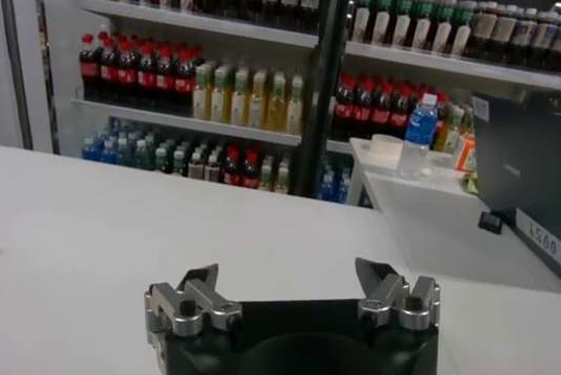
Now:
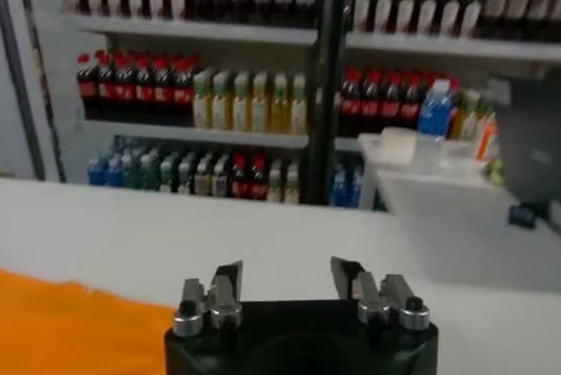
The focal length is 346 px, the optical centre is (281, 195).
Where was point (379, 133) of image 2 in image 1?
[368, 138]
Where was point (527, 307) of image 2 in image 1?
[486, 295]
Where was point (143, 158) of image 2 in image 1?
[138, 142]
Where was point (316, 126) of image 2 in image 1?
[310, 127]
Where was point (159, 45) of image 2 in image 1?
[162, 33]
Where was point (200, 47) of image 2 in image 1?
[203, 39]
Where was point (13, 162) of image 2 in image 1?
[5, 136]
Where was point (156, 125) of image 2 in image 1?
[155, 112]
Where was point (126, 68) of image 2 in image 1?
[130, 53]
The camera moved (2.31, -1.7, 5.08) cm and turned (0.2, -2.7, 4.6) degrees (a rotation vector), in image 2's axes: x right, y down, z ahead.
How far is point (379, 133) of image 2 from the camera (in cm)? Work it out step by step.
Same point in image 1: (368, 138)
Lens distortion: small
With the camera's turn undone = (368, 138) rotated by (-0.2, 2.7, -4.6) degrees = (381, 131)
Shift in x = 381 - 379 = 2 px, too small to triangulate
Depth: about 127.0 cm
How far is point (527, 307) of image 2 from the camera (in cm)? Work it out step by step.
Same point in image 1: (486, 295)
Lens distortion: small
With the camera's turn undone = (486, 295) rotated by (-0.2, 2.7, -4.6) degrees = (517, 281)
Shift in y = 281 - 307 = -26 px
Pixels from centre = 281 - 195 = 86 px
Depth = (focal length * move down - pixels from centre * move ahead) / shift = (346 * (-1.7) - 86 * 5.08) / (-26) = (-588.2 - 436.88) / (-26) = -1025.08 / (-26) = 39.4 cm
